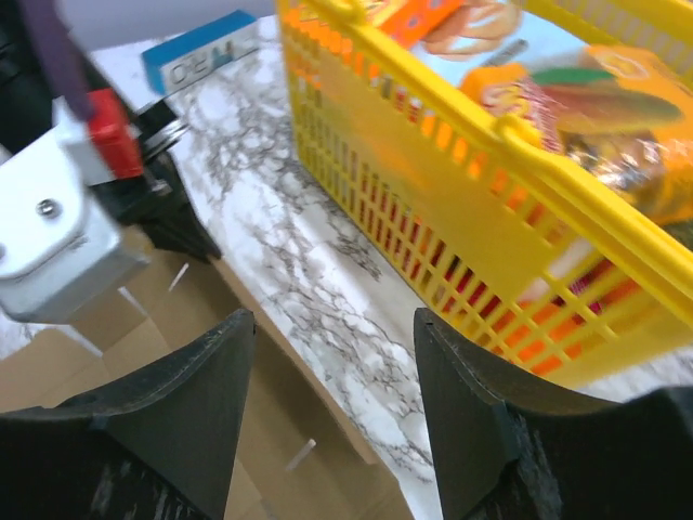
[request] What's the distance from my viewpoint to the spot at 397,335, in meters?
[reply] Roughly 0.415 m.
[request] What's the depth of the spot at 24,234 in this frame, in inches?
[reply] Its depth is about 4.7 in.
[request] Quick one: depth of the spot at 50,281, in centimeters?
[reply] Depth: 12.3 cm.
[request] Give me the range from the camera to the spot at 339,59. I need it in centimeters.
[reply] Its depth is about 33.9 cm.
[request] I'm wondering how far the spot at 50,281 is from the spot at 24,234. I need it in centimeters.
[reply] Best guess: 1.5 cm.
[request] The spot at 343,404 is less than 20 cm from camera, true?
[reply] no
